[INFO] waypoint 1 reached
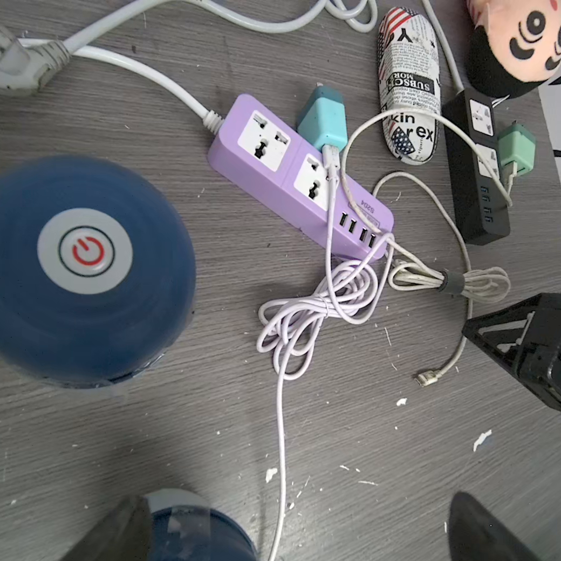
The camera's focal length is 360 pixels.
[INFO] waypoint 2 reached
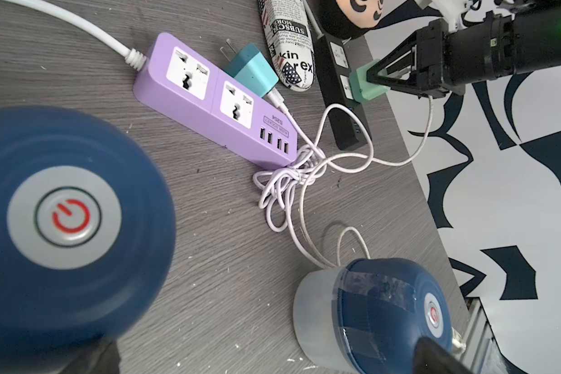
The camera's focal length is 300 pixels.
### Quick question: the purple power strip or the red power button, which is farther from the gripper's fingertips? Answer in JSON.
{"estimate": "purple power strip"}

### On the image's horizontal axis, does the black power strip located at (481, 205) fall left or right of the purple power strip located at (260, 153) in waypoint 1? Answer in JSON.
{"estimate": "right"}

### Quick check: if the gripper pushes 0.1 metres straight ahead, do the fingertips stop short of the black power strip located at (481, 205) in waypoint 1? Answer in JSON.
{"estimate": true}

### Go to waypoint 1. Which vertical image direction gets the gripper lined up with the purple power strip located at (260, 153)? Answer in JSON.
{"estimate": "up"}

